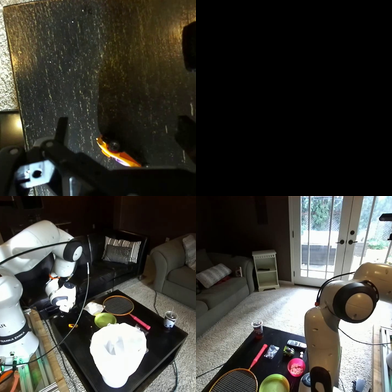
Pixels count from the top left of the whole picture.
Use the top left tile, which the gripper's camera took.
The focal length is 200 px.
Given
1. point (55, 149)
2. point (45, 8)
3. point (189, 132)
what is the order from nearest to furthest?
point (55, 149), point (189, 132), point (45, 8)

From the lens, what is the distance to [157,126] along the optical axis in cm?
24.8

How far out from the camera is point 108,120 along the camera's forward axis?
245 millimetres

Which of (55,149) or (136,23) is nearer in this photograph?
(55,149)

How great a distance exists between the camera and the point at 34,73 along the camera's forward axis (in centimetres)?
23.7

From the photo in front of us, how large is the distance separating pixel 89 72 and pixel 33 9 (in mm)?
98

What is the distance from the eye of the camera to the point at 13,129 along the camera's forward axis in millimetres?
537

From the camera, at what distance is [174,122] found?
248 millimetres

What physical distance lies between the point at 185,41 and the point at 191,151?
14.6 cm

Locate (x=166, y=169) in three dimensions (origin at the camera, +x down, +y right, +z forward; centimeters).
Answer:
(3.4, 3.3, 9.8)

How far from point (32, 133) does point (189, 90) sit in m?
0.20

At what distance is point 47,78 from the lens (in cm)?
23.7

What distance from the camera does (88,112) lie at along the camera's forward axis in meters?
0.24

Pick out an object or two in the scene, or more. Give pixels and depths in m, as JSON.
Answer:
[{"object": "dark table", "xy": [62, 81], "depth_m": 0.238}]

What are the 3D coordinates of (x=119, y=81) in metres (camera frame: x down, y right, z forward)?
(-0.020, 0.025, 0.241)

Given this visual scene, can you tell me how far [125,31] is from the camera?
236mm

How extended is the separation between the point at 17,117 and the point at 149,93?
1.372ft

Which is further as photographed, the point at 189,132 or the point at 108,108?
the point at 108,108
